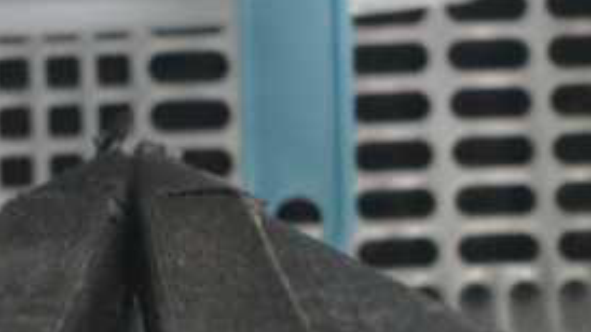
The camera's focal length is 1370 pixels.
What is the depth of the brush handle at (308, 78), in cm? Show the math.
Real size ≈ 2.5 cm
Edges: (240, 80), (350, 78)
Apparent size = sqrt((350 - 240)^2 + (80 - 78)^2) = 110 px
Depth = focal length * real size / apparent size = 1370 * 2.5 / 110 = 31.1 cm
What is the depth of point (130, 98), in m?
0.40
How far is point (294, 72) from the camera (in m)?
0.32
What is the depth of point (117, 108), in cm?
40.4
